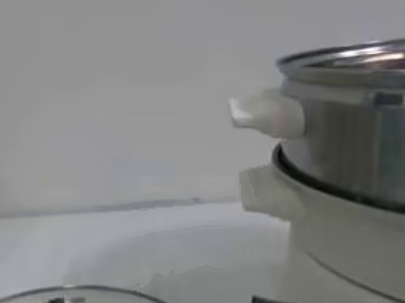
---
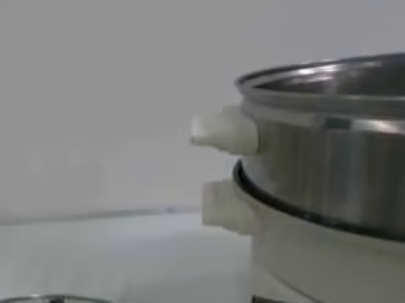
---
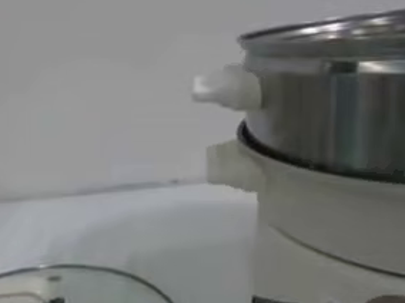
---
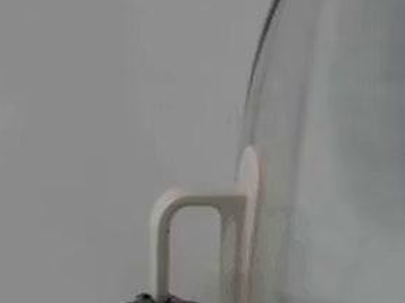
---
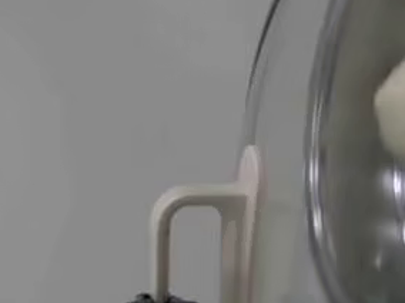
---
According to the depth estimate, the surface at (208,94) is 23 inches from the camera.
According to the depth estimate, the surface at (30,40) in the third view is 27 inches from the camera.
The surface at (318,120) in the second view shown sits 11 inches from the camera.
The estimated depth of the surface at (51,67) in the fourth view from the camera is 22 inches.
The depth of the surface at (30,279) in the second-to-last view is 21 inches.
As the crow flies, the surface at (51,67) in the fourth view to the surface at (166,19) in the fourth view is 6 inches.
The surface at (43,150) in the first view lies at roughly 28 inches from the camera.
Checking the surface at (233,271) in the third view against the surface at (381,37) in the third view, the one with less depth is the surface at (381,37) in the third view.
